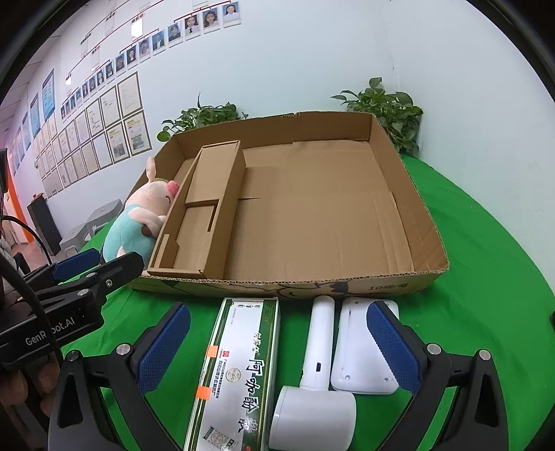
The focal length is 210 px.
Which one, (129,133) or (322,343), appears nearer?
(322,343)

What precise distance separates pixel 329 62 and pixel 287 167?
93.2 centimetres

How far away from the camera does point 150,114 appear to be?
1.08 m

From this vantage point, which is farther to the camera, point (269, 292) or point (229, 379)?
point (269, 292)

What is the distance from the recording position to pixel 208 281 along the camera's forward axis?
8.83 inches

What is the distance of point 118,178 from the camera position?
4.630ft

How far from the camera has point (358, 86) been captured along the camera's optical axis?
883 millimetres

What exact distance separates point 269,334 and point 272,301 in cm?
4.2

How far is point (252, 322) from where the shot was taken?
219mm

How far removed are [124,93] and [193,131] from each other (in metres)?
1.35

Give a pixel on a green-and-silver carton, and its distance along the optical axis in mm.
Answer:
[232, 375], 172 mm

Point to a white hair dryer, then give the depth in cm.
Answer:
(317, 375), 16.8 cm

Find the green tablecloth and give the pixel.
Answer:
[486, 243]

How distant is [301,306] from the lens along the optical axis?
0.863 ft

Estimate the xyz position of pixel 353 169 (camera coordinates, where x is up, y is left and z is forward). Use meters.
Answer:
(0.137, -0.145, 0.387)

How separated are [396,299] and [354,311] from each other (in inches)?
2.86

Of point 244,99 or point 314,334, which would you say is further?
point 244,99

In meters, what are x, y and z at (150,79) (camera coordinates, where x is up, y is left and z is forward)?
(1.063, 0.860, 0.911)

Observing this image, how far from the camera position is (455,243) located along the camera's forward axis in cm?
31.4

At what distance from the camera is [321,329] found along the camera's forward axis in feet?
0.67
